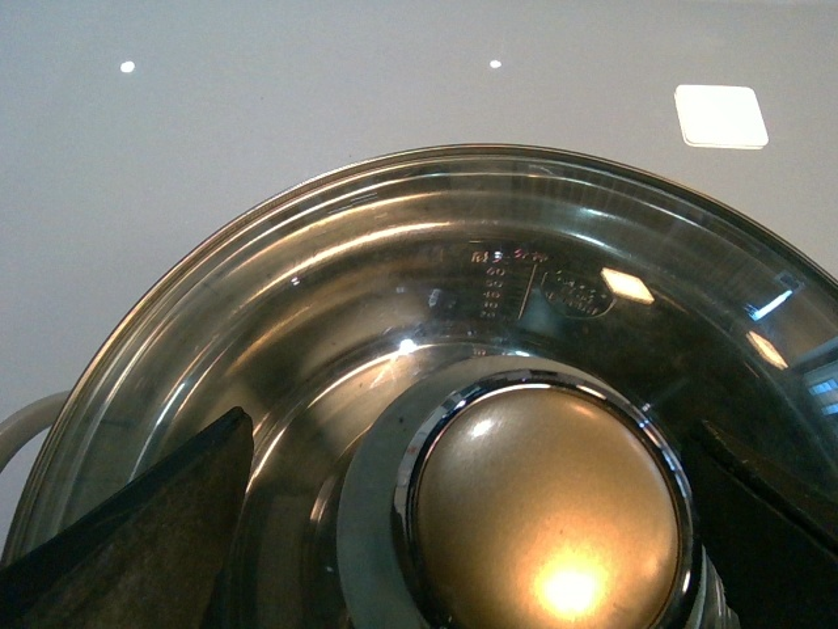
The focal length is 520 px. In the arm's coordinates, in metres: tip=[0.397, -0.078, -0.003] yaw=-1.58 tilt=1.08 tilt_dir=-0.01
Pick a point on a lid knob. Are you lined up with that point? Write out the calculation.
Lid knob: pixel (550, 526)
Where the gripper would land if lowered vertically: (464, 431)
Offset right in the image ≈ 0.010 m
Offset up in the image ≈ -0.021 m
Image right, in the arm's axes = (cos(yaw), sin(yaw)) = (cos(-1.58), sin(-1.58)) = (-0.009, -1.000)
Image up, in the arm's axes = (-sin(yaw), cos(yaw)) = (1.000, -0.009)
Move = offset right * image right + offset up * image up = 0.010 * (-0.009, -1.000) + (-0.021) * (1.000, -0.009) = (-0.021, -0.010) m
Target = tip + move = (0.397, -0.078) + (-0.021, -0.010) = (0.376, -0.088) m
Distance to move = sqrt((-0.021)^2 + (-0.010)^2) = 0.023 m
Lined up (within 0.02 m)? 0.023 >= 0.02, so no
